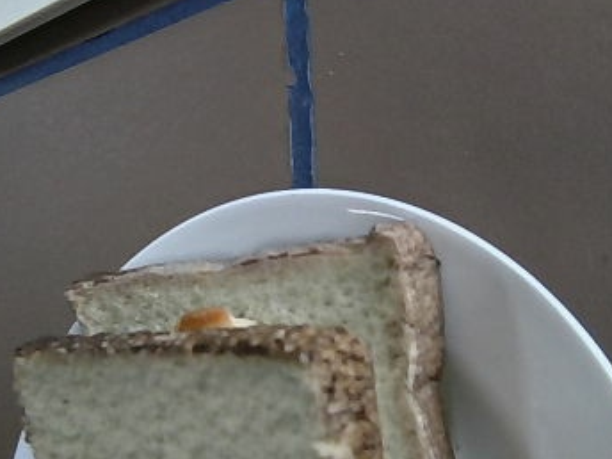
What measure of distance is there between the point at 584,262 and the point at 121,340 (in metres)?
0.121

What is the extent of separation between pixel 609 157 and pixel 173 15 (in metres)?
0.176

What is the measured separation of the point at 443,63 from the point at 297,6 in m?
0.062

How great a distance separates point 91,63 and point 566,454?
242 mm

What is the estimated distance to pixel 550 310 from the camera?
7.42 inches

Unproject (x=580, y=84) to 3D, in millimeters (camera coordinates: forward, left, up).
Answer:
(226, -74, 39)

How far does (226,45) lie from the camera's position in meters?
0.298

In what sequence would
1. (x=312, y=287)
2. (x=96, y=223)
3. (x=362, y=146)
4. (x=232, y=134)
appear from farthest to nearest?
1. (x=96, y=223)
2. (x=232, y=134)
3. (x=362, y=146)
4. (x=312, y=287)

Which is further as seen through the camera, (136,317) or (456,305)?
(136,317)

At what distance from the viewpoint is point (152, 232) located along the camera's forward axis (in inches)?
11.69

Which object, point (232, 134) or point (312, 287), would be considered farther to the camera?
point (232, 134)

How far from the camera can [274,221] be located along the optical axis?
0.752 feet

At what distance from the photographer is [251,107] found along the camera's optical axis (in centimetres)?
28.5

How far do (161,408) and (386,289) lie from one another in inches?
2.39

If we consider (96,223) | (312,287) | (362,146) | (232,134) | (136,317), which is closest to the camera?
(312,287)

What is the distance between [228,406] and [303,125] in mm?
135

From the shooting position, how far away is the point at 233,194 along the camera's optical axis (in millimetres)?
281

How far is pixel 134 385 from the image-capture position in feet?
0.536

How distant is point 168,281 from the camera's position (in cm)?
22.5

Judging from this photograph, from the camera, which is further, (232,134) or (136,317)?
(232,134)

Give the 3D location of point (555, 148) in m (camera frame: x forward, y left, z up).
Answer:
(0.226, -0.067, 0.022)

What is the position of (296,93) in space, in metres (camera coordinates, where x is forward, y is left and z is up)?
(0.276, 0.003, 0.046)

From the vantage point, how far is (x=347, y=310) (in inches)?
7.79
